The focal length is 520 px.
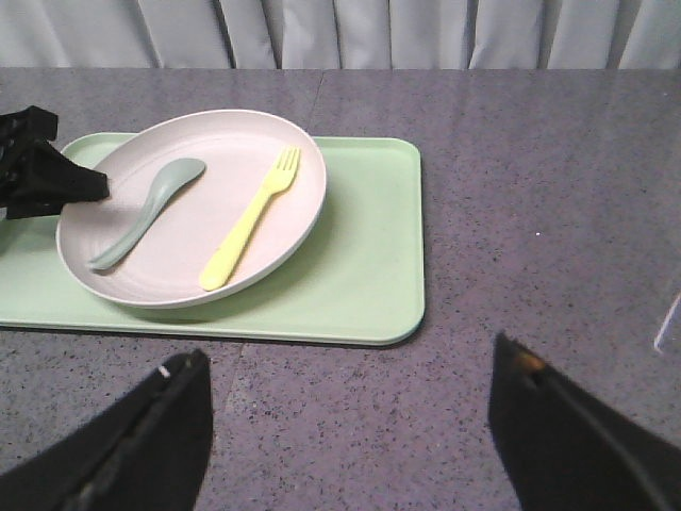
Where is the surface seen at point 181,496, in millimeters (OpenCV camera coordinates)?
(-29, 47, 99)

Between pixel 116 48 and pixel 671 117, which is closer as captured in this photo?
pixel 671 117

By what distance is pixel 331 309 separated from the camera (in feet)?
1.290

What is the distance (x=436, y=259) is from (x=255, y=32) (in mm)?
441

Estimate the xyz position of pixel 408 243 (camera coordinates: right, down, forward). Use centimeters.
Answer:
(6.0, 0.0, 44.4)

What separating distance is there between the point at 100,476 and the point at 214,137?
490mm

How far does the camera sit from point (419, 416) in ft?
1.077

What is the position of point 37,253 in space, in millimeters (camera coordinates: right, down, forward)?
(-258, 9, 455)

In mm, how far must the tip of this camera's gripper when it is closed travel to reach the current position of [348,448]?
218

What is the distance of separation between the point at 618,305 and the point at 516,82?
0.373 m

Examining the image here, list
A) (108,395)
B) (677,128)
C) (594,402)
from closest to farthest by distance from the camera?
(594,402) < (108,395) < (677,128)

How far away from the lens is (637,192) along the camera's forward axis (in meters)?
0.487

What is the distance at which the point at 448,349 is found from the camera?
36.5 centimetres

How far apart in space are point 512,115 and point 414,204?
8.27 inches

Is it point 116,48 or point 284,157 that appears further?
point 116,48

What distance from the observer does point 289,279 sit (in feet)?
1.373

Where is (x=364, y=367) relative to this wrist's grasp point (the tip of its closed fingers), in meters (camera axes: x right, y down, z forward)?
(0.016, 0.053, 0.240)

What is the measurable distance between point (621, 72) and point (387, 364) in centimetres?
54.2

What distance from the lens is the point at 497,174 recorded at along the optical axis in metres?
0.519

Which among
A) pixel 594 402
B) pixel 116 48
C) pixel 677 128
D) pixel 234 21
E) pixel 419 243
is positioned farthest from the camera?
pixel 116 48

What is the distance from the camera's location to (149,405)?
0.292 feet

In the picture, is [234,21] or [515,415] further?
[234,21]

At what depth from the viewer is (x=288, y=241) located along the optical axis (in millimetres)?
450

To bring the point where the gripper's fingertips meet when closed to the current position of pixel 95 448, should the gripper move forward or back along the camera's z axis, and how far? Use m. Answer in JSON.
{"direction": "back", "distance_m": 0.040}

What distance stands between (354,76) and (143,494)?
67.3 centimetres

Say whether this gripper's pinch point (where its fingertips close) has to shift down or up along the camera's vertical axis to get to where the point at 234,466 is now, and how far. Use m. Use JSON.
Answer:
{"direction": "down", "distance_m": 0.100}

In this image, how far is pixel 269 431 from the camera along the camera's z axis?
0.325 meters
